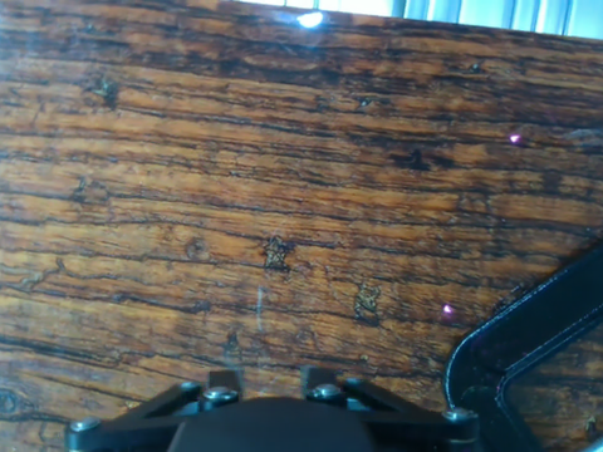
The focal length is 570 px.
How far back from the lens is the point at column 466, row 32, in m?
0.418 m.
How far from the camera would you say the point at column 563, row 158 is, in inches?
16.6 in.
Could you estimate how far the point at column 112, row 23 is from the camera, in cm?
41.5 cm.
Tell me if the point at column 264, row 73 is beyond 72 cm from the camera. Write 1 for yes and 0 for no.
0
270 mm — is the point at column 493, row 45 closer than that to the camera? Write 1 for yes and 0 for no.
0
